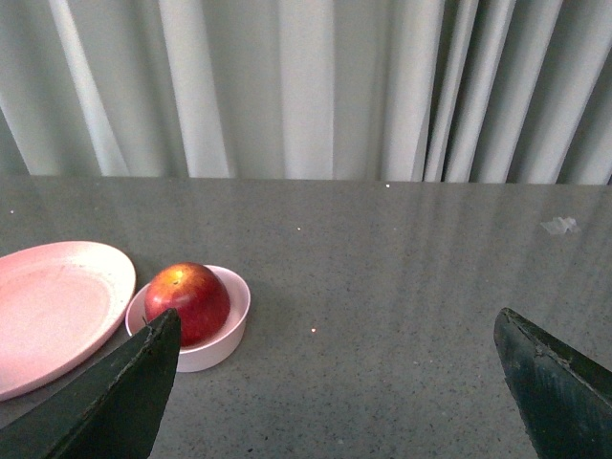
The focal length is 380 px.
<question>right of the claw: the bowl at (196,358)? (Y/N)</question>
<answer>N.</answer>
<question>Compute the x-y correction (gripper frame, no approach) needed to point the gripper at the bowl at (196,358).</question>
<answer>10.8 centimetres to the left, 20.0 centimetres down.</answer>
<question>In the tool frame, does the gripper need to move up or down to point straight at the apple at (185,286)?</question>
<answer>Down.</answer>
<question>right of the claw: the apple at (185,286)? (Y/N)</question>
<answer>N.</answer>
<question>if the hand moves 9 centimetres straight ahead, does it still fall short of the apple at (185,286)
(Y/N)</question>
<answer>Y.</answer>
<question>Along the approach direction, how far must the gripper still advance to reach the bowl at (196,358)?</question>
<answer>Approximately 16.5 centimetres.</answer>
